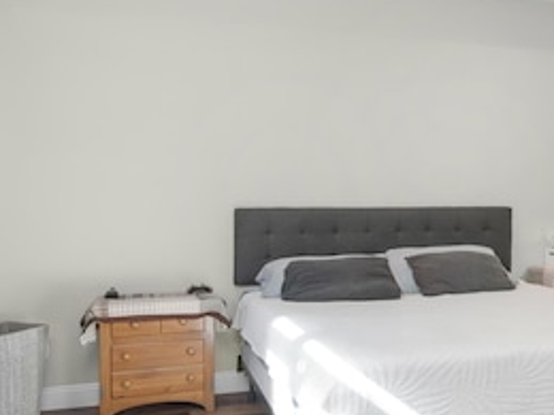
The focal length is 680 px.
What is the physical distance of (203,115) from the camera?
14.4 feet

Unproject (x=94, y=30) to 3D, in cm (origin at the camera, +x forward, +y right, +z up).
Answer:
(430, -106, 106)

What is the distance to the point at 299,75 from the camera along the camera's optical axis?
177 inches

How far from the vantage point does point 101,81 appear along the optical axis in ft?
14.1

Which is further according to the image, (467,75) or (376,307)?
(467,75)

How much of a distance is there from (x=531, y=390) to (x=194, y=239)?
2516 millimetres

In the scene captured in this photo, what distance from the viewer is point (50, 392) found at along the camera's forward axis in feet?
13.8

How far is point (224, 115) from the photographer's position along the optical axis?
4.42 meters

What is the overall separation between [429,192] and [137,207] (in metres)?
1.92

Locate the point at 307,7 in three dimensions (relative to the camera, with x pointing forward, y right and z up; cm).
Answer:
(452, 22, 132)

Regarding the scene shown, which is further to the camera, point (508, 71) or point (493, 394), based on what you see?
point (508, 71)

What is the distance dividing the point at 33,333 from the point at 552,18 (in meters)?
4.04

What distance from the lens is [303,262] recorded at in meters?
3.96

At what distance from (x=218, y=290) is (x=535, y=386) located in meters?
2.43

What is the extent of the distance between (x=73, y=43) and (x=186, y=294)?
1628 millimetres

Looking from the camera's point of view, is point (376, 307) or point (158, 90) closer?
point (376, 307)

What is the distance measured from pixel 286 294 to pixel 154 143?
50.4 inches

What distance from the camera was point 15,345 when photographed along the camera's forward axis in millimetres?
3715

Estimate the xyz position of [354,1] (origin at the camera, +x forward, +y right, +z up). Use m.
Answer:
(4.58, 0.53, 1.39)

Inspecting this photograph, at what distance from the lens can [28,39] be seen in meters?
4.23

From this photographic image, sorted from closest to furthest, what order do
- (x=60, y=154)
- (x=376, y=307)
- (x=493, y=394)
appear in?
(x=493, y=394), (x=376, y=307), (x=60, y=154)

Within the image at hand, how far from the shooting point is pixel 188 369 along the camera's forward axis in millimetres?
3895

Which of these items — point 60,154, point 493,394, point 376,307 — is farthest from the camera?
point 60,154
